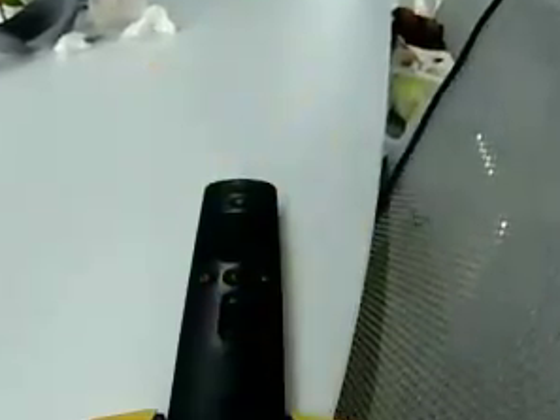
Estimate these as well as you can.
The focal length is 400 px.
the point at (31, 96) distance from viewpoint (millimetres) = 317
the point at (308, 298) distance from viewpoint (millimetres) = 170
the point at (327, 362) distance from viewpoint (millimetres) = 144
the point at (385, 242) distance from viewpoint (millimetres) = 218
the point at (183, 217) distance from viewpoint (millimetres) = 205
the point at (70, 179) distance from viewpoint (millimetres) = 224
